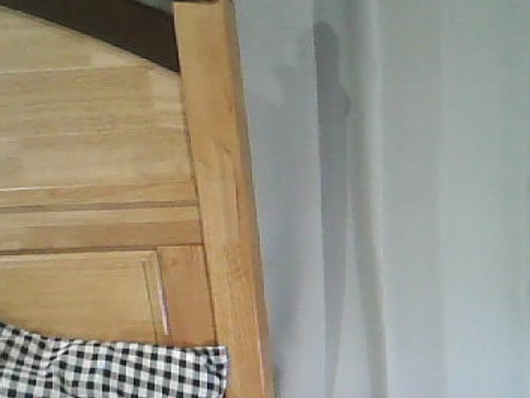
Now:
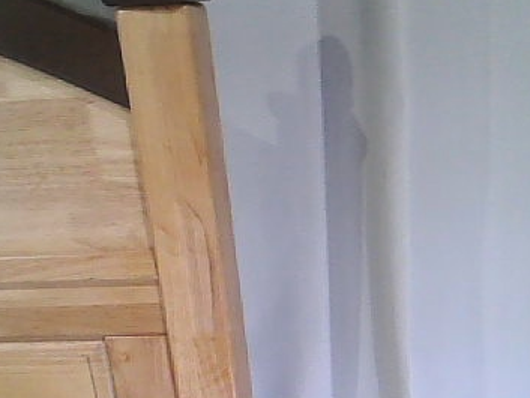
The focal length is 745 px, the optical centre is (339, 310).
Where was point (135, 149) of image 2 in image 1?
[184, 103]
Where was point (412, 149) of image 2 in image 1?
[383, 106]
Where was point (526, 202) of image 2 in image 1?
[468, 146]
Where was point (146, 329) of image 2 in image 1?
[188, 240]
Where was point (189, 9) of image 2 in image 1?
[224, 2]
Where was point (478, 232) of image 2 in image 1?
[433, 170]
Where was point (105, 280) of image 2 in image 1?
[158, 202]
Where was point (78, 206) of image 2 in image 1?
[140, 146]
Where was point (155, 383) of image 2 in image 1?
[193, 282]
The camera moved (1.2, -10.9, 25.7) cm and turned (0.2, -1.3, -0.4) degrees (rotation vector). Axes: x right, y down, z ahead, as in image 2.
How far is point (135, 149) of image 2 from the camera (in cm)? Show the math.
Same point in image 1: (184, 103)
Lens distortion: small
Without the rotation = (184, 103) rotated by (-0.2, 1.3, 0.4) degrees = (203, 106)
Shift in x = 203 - 135 = 68 px
Pixels from centre = 203 - 339 = -136 px
Depth = (focal length × move right - pixels from centre × move ahead) / shift = (745 × 1.2 - (-136) × 25.7) / 68 = (894 - (-3495.2)) / 68 = 4389.2 / 68 = 64.5 cm
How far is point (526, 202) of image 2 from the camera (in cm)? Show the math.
Same point in image 1: (468, 146)
Lens distortion: small
Without the rotation = (468, 146) rotated by (-0.2, 1.3, 0.4) degrees = (487, 149)
Shift in y = 149 - 202 = -53 px
Pixels from centre = 149 - 310 = -161 px
Depth = (focal length × move down - pixels from centre × move ahead) / shift = (745 × (-10.9) - (-161) × 25.7) / (-53) = (-8120.5 - (-4137.7)) / (-53) = -3982.8 / (-53) = 75.1 cm
